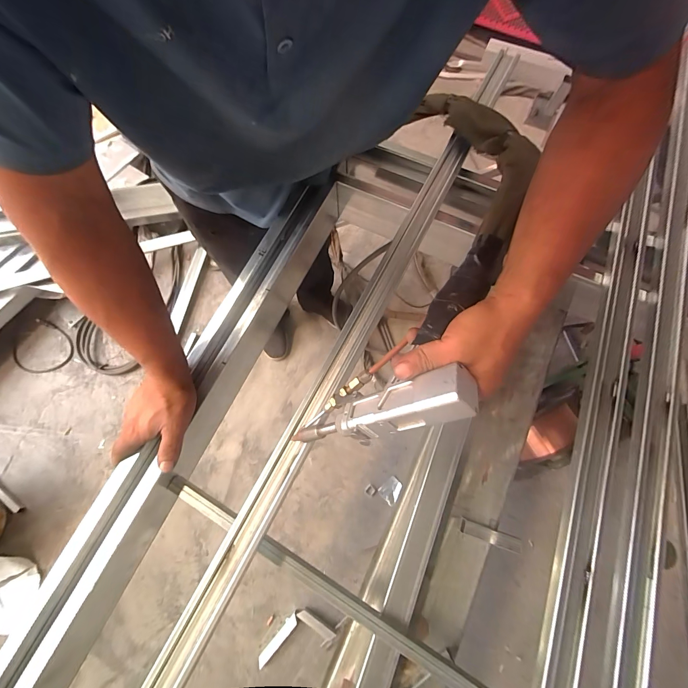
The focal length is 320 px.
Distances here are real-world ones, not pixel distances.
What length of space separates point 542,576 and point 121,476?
1295mm

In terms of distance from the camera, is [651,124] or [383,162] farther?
[383,162]

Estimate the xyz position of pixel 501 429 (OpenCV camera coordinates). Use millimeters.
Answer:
(270, 147, 554)

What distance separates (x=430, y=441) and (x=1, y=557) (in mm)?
1550

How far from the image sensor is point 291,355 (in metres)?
1.320

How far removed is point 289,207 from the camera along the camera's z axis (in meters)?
0.547

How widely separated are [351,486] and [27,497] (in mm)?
1201

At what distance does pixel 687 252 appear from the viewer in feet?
1.648

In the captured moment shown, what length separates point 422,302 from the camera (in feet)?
4.538

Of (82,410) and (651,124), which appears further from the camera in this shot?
(82,410)

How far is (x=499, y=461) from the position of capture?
535mm

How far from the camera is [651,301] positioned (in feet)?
1.607

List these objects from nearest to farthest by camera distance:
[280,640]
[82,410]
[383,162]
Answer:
[383,162]
[280,640]
[82,410]

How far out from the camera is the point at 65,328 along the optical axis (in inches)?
53.56

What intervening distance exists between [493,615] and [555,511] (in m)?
0.431

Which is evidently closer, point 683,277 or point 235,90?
point 235,90

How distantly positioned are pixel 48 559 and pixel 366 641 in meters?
1.273

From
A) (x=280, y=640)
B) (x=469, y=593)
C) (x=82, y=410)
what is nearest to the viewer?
(x=469, y=593)

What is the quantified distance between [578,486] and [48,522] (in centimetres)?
161.9

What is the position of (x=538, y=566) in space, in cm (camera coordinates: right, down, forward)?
(66.1, 75.5, 109.2)

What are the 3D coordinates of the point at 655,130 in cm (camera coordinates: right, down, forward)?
(25.6, -17.6, 26.7)

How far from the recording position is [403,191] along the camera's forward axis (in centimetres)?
63.8

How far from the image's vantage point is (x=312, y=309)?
129.9cm
